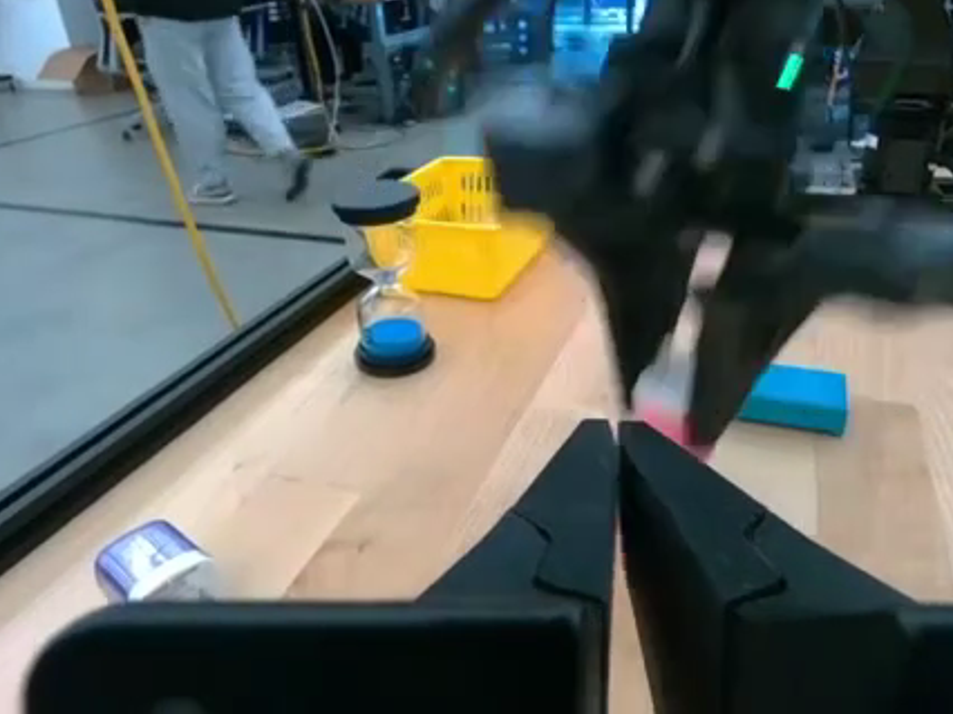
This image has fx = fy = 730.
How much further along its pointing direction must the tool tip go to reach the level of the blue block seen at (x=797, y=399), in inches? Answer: 8.3in
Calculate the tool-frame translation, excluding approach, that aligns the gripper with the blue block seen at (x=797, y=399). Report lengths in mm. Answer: right by 109mm, down by 97mm
